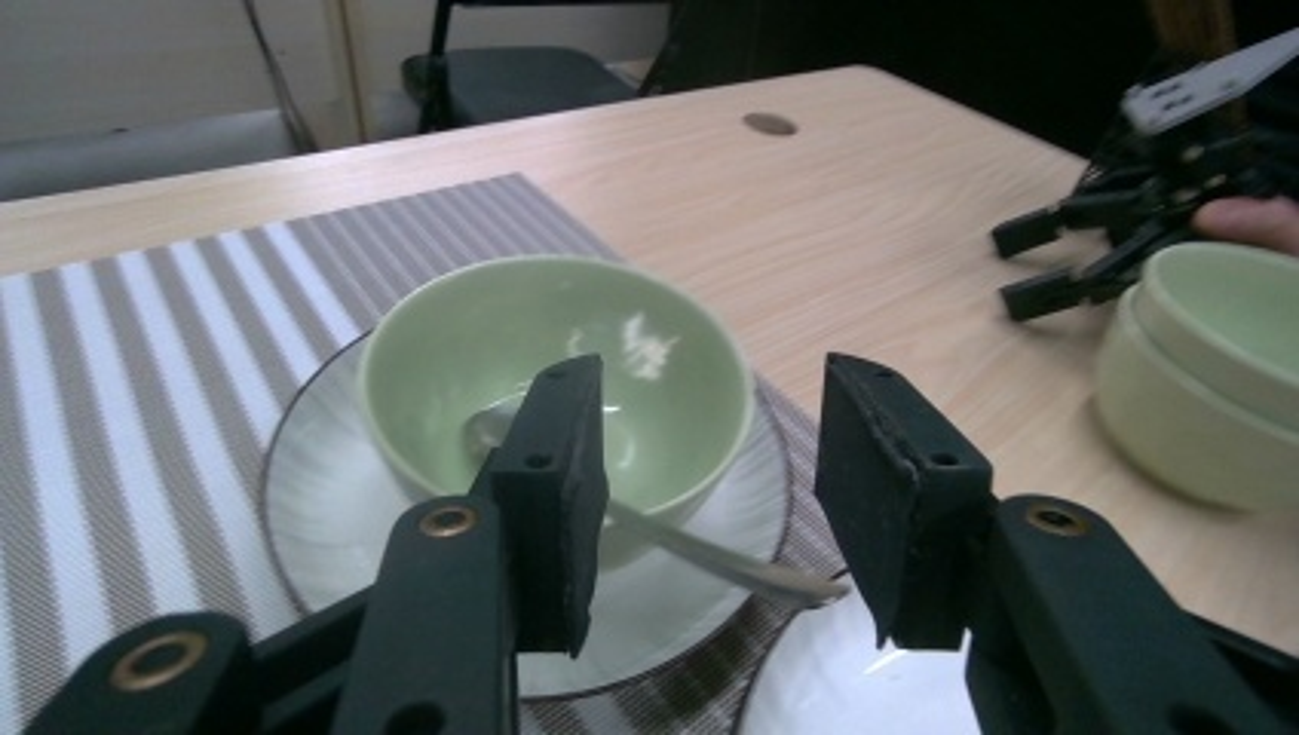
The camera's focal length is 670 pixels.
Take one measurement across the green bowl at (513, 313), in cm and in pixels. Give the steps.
True span ≈ 12.1 cm
Edges: (364, 361), (751, 401)
Span in the image = √((751 − 364)² + (401 − 361)²) = 389 px
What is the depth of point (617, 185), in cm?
46.2
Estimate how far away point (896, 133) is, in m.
0.61
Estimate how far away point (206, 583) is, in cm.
21.9
